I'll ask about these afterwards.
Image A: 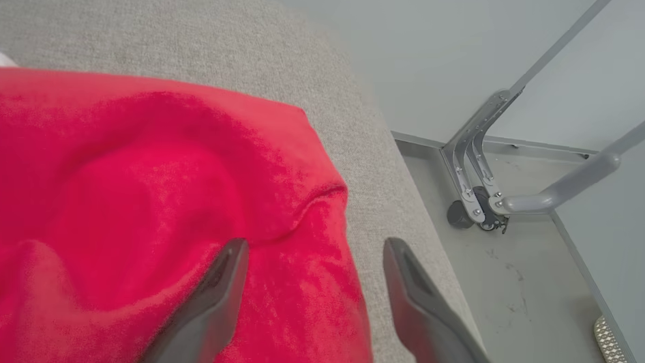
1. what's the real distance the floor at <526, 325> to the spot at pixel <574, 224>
248 millimetres.
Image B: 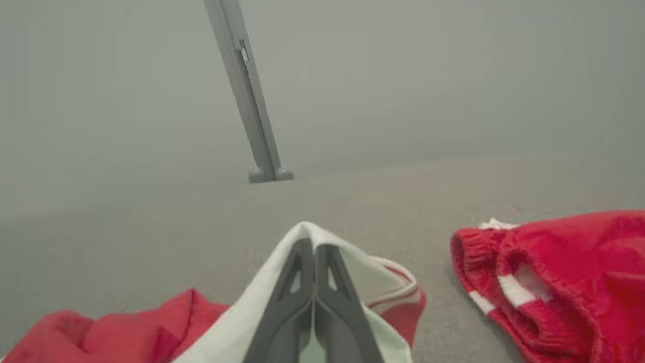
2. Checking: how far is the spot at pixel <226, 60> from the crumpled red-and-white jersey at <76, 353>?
587 millimetres.
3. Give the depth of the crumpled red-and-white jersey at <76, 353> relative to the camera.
177 millimetres.
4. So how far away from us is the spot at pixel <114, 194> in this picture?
838 millimetres.
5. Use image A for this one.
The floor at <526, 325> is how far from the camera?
670 millimetres.
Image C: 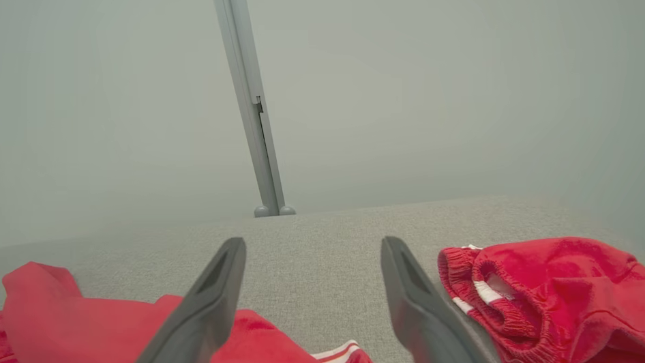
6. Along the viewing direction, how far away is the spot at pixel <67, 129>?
784 millimetres.
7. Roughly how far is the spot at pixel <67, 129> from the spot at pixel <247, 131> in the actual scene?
441 millimetres.
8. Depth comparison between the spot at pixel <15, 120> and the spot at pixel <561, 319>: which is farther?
The spot at pixel <15, 120>.
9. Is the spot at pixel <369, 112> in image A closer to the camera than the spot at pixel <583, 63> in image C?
Yep.
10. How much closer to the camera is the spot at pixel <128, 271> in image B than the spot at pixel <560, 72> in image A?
389 millimetres.
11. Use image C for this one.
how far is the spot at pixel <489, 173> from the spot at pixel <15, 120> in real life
1117 millimetres.
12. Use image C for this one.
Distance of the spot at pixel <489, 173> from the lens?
755 millimetres.
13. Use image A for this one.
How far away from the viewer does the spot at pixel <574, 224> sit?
740 millimetres.
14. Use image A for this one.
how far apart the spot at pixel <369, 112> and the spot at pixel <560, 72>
667 millimetres.
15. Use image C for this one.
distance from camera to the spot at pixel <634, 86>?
664 millimetres.
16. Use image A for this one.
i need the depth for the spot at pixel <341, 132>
196 millimetres.
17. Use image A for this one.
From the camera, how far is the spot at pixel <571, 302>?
765 millimetres.
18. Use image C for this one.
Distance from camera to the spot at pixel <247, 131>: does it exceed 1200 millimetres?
Nope.
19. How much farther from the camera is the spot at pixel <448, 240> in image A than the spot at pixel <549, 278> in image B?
531 millimetres.
